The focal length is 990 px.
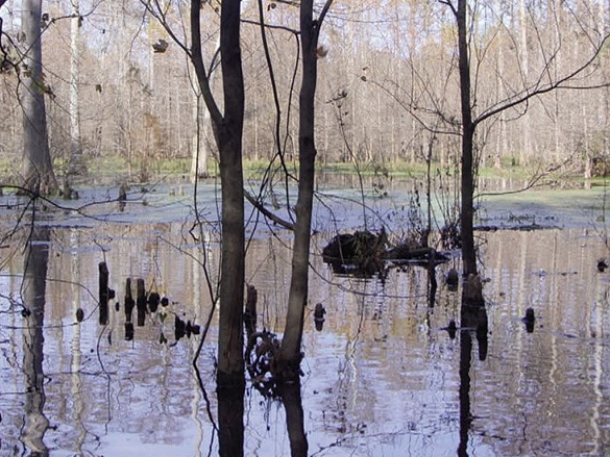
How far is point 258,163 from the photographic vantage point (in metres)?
34.7

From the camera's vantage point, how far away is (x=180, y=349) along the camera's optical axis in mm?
8182

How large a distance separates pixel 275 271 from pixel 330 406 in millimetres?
6796

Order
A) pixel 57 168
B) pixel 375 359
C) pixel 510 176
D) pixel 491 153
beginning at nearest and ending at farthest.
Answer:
pixel 375 359
pixel 57 168
pixel 510 176
pixel 491 153

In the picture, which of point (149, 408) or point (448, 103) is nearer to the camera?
point (149, 408)

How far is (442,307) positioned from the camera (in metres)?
10.5

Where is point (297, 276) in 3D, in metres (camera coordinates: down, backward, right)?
(0.33, -6.84, -0.05)

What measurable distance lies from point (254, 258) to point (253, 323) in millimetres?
6765

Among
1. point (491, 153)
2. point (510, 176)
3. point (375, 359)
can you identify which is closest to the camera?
point (375, 359)

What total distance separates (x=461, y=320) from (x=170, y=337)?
282 centimetres

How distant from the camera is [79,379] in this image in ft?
23.1

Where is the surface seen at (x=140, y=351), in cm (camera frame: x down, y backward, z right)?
(99, -805, -133)

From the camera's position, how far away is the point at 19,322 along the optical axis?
928cm

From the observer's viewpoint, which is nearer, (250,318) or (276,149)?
(276,149)

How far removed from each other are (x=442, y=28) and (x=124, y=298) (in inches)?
1051

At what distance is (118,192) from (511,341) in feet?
57.2

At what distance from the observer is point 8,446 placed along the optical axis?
5446 mm

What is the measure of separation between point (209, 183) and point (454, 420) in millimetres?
21440

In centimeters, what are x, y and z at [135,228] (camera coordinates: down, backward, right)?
(0, -1900, -324)

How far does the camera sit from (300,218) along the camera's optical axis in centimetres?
684

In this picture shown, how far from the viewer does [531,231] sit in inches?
744

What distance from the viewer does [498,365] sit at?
25.2ft
